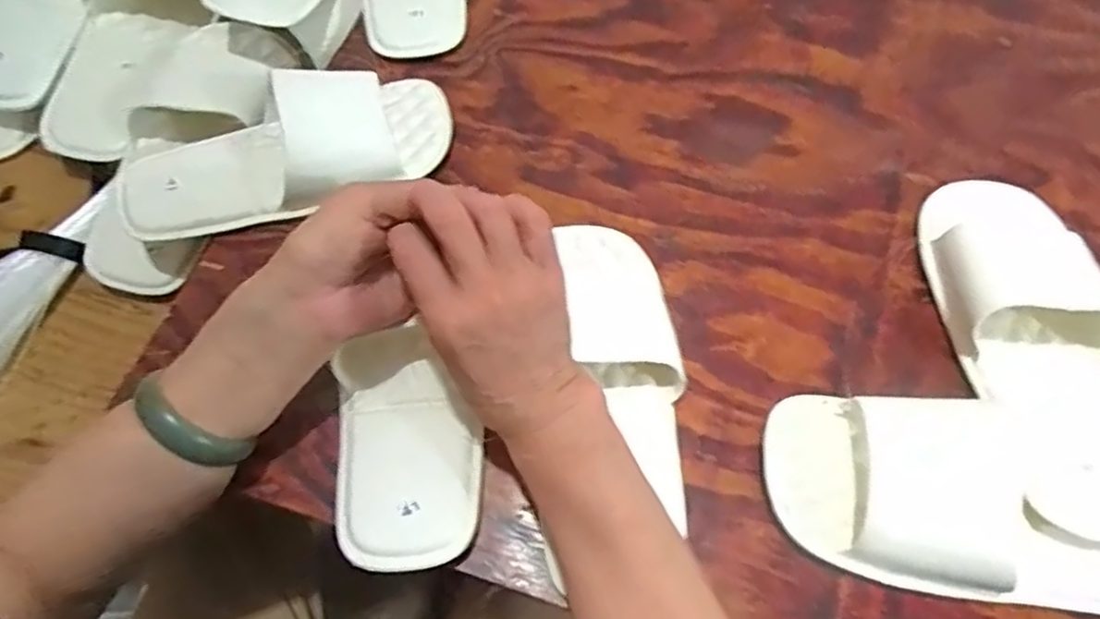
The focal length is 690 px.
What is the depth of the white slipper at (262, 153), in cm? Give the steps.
Opposite edges: (123, 214), (450, 107)
Real size across the view ≈ 23.9 cm
Size in the image = √((450 − 123)² + (214 − 107)²) = 344 px
Depth = focal length × real size ÷ size in the image = 690 × 23.9 ÷ 344 = 47.9 cm
